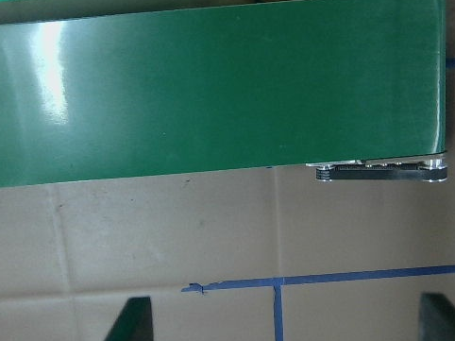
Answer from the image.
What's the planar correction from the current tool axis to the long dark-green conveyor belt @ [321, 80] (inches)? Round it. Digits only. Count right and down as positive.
(2, -4)

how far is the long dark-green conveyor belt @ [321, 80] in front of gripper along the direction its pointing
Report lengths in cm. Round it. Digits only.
25

